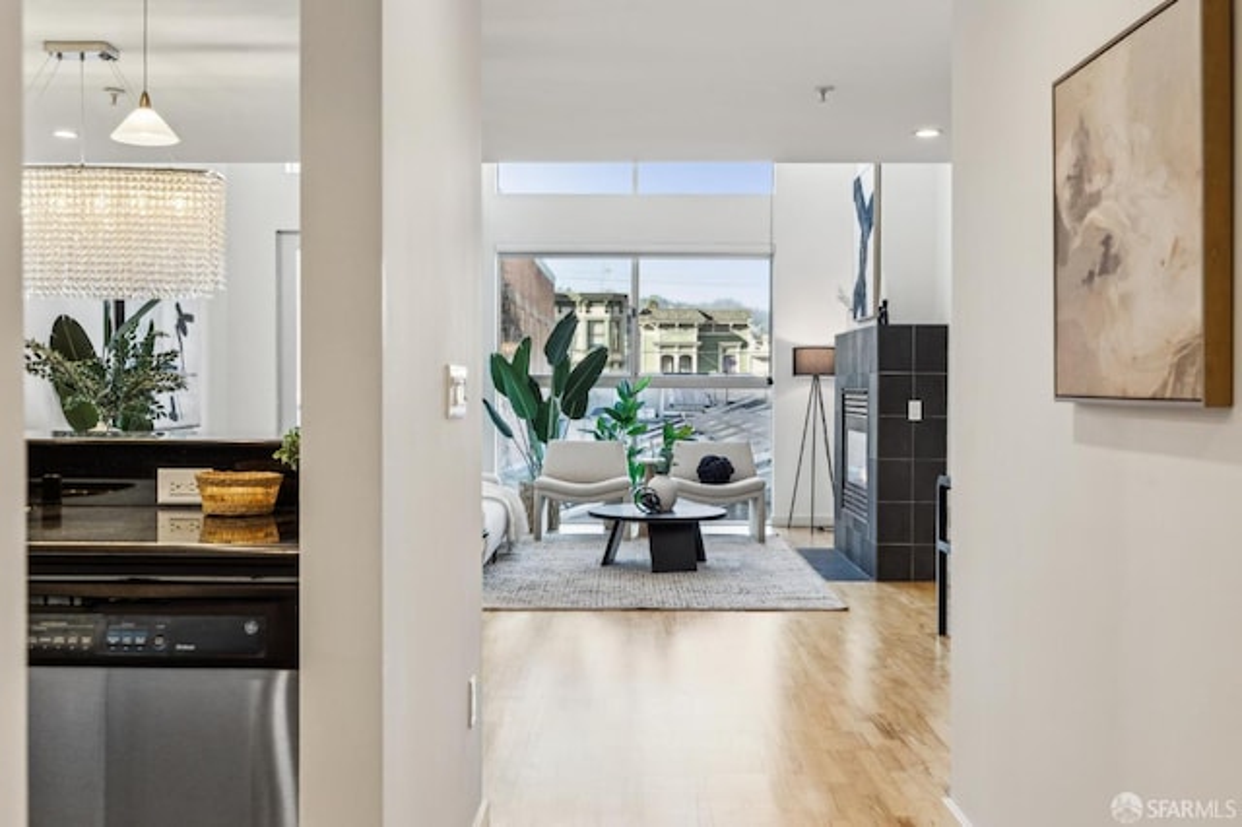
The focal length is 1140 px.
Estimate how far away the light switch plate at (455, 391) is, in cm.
249.4
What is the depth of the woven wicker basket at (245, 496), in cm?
239.1
